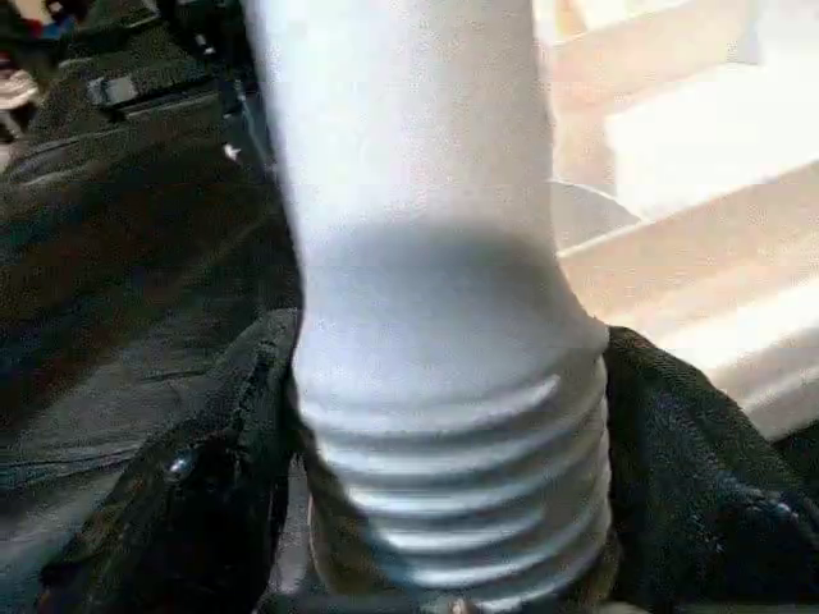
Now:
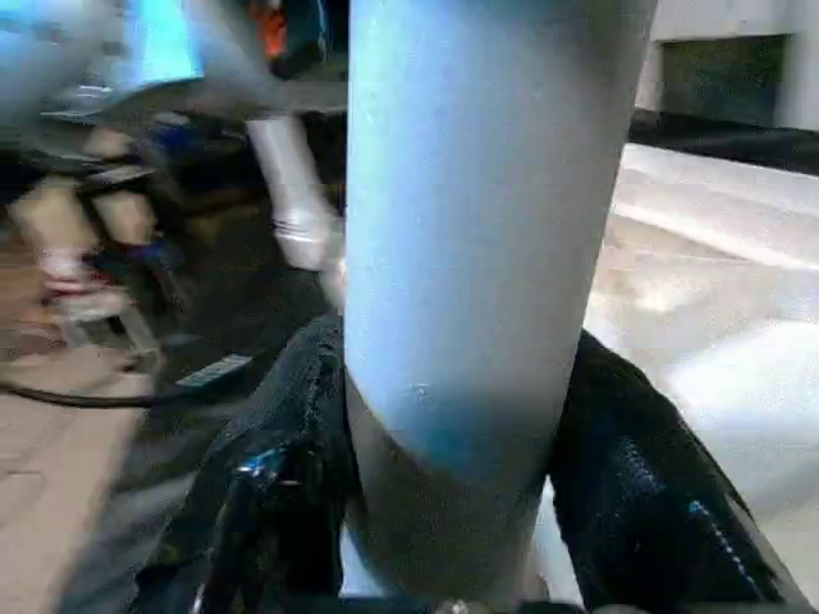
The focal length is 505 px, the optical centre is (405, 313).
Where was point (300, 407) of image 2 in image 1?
on the gripper
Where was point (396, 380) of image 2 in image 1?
moved
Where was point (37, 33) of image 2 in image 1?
out of view
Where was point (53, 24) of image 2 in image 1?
out of view
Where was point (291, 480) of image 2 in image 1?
on the gripper
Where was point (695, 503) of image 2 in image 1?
on the gripper
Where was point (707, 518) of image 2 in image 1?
on the gripper
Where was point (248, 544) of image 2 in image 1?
on the gripper
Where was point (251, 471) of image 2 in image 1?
on the gripper
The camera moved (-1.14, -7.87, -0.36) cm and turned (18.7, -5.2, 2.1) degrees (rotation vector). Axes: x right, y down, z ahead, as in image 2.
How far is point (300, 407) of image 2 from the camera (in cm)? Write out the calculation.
In image 1: it moves with the camera, so can't triangulate
Depth ≈ 7.5 cm
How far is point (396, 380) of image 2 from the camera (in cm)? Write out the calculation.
In image 1: it moved, so can't triangulate
Depth ≈ 7.6 cm
